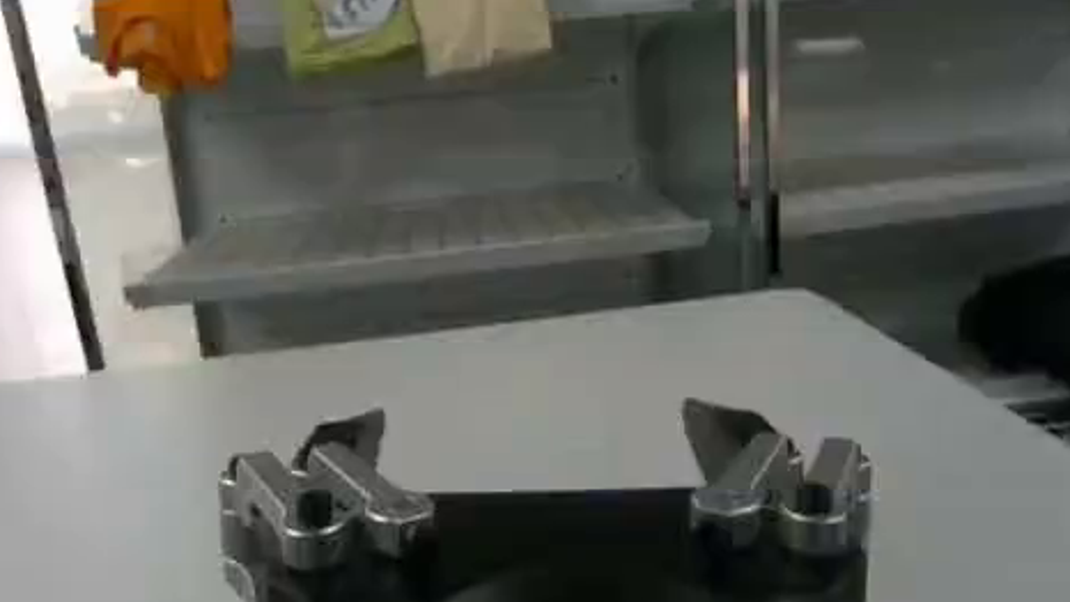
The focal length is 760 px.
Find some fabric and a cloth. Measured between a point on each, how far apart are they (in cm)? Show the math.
Fabric: pixel (345, 10), depth ≈ 108.1 cm
Cloth: pixel (161, 19), depth ≈ 105.1 cm
Difference in the image plane ≈ 25.0 cm
Depth difference = 108.1 − 105.1 = 3.0 cm
Straight-line distance = √(difference in the image plane² + depth difference²) = √(25.0² + 3.0²) = 25.2 cm
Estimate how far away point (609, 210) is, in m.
1.339
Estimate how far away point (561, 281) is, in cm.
154.5
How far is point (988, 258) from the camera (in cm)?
160.6
